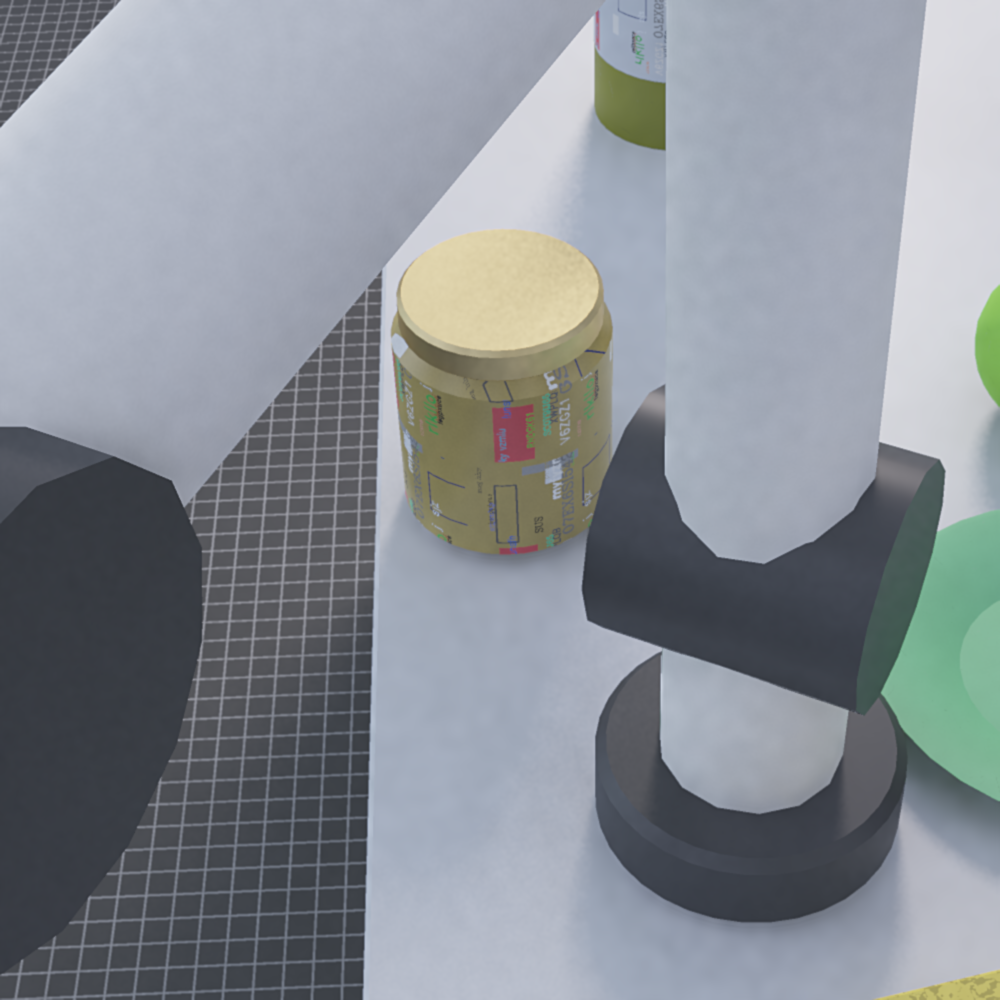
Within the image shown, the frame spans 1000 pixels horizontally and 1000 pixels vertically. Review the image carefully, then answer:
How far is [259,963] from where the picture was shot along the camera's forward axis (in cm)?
154.3

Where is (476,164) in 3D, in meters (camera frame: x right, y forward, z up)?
(-0.012, 1.030, 0.170)

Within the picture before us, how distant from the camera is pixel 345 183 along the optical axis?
0.329 m

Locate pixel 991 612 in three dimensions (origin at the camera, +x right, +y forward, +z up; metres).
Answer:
(0.191, 0.788, -0.044)

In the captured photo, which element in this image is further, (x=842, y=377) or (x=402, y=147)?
(x=842, y=377)

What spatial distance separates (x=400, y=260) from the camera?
3.194 feet

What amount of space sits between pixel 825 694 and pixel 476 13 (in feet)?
1.065

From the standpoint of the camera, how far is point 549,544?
81.9 centimetres

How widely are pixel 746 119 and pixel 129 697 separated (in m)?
0.240

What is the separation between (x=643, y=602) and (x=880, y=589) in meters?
0.074

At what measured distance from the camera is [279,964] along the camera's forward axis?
154.2 centimetres

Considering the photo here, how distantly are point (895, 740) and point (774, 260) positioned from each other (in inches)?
9.66

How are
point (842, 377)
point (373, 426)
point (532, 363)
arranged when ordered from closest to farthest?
point (842, 377)
point (532, 363)
point (373, 426)

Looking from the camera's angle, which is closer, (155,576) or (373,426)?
(155,576)

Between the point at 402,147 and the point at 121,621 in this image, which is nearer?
the point at 121,621

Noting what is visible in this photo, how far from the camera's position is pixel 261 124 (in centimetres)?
32.1

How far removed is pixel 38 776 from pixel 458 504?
19.93 inches

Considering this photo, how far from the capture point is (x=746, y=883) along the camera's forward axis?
674 mm

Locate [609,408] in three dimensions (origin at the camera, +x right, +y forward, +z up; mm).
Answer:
(44, 807, 36)

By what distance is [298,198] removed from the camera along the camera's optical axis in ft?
1.062

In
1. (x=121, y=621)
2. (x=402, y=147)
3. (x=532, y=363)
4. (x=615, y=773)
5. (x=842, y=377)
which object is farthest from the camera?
(x=532, y=363)

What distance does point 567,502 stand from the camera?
809mm

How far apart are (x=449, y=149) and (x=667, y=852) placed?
382mm
